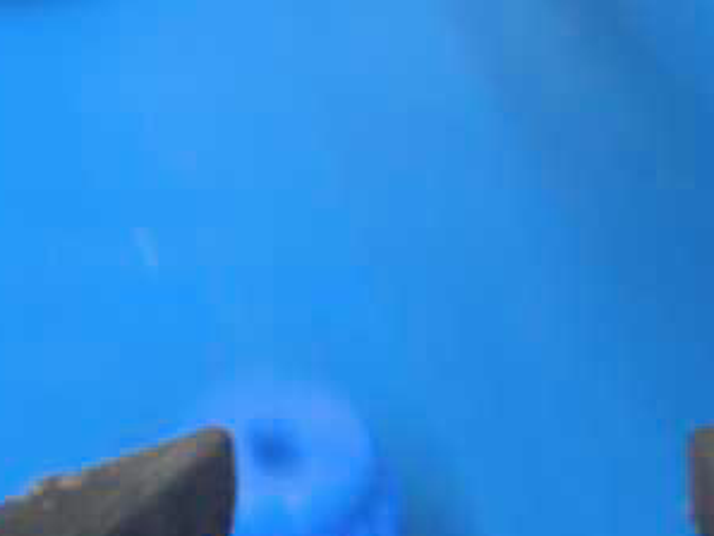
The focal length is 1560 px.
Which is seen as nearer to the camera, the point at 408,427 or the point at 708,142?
the point at 408,427

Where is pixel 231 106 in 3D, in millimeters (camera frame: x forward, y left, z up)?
(605, 47, 61)

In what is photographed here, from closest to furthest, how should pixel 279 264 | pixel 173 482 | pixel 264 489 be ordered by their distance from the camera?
pixel 173 482, pixel 264 489, pixel 279 264

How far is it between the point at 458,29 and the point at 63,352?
0.857ft

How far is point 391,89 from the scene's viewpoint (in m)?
0.624

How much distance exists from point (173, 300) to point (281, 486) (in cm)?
14.5

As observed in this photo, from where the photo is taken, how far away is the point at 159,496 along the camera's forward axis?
0.435 ft

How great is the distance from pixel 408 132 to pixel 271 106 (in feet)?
0.176

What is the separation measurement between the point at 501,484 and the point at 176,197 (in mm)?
175

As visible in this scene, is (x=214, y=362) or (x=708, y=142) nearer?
(x=214, y=362)

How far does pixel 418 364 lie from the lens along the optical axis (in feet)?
1.586

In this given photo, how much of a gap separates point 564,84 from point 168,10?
16.6 centimetres

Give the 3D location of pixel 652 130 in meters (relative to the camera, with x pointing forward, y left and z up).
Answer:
(0.611, -0.116, 0.054)

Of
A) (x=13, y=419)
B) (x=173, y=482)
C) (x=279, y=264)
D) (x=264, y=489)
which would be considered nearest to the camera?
(x=173, y=482)

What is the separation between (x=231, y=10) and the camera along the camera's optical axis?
0.666 m

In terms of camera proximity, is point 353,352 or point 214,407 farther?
point 353,352

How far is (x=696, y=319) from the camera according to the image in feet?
1.680

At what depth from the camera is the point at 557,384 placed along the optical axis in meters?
0.479

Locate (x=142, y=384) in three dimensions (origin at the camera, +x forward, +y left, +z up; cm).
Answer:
(46.8, 6.3, -3.5)

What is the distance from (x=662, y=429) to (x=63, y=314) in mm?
189

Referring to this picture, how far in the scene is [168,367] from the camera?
476 millimetres

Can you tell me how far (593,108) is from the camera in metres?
0.622

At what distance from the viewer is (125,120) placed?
0.591 m
